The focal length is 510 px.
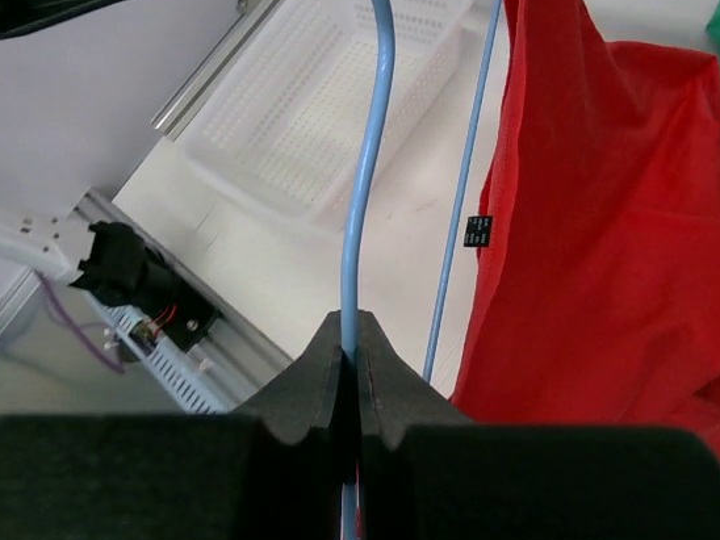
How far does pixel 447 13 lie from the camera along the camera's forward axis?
604 mm

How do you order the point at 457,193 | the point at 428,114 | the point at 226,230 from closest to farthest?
the point at 457,193 < the point at 428,114 < the point at 226,230

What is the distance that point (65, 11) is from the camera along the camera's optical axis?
0.645 ft

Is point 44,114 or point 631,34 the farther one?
point 44,114

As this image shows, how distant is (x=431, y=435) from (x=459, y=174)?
1.927 ft

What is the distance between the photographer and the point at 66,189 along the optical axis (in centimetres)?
81.7

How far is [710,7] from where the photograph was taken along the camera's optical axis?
55.3 centimetres

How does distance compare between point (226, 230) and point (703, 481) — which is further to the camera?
point (226, 230)

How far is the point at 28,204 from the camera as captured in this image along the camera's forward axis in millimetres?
806

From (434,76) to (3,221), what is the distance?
19.35 inches

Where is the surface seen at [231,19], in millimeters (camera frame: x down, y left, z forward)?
(-440, 225, 883)

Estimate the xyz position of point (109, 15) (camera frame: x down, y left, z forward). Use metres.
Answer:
(-0.382, 0.375, 0.749)

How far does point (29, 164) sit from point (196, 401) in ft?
1.555

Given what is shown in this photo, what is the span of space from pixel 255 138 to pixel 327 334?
647 millimetres

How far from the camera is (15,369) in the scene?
778 millimetres

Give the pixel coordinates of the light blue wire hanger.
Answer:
[356,241]

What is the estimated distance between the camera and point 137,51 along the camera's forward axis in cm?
80.3

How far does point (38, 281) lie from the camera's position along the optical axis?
0.836 m
